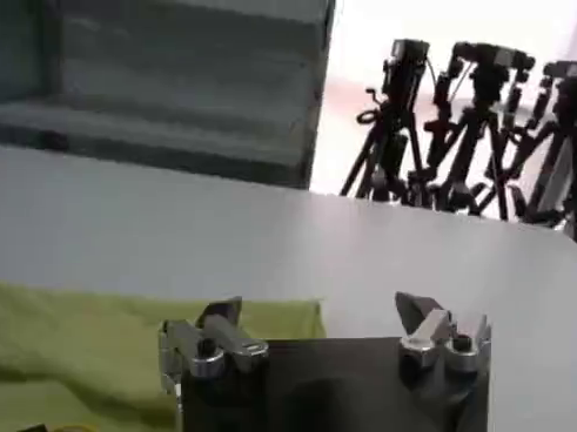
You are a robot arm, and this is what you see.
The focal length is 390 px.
Report the depth value at pixel (253,287). In m, please.
approx. 0.350 m
Determine whether pixel (18,69) is positioned at a distance of less than 2 m from the camera. (yes/no)
yes
Check if pixel (512,19) is closer to camera than pixel (20,294). (yes/no)
no
How much further from the camera does pixel (450,46) appear to be than pixel (80,387) (m)?
approx. 1.183 m
What's the z-distance of pixel (102,179) from the camera (m)?
approx. 0.552 m
